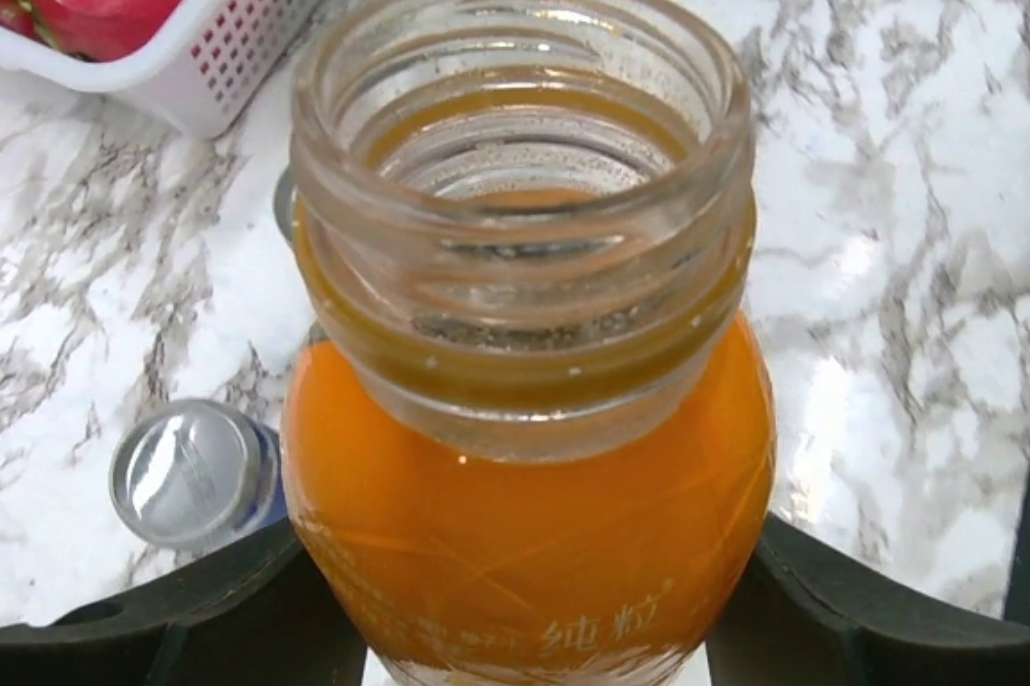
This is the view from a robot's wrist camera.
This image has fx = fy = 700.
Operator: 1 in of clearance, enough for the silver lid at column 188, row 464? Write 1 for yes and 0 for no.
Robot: 0
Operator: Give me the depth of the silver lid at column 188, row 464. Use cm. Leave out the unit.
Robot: 23.4
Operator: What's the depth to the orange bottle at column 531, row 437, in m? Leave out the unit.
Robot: 0.069
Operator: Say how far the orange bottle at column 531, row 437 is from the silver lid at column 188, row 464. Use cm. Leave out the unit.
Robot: 20.8
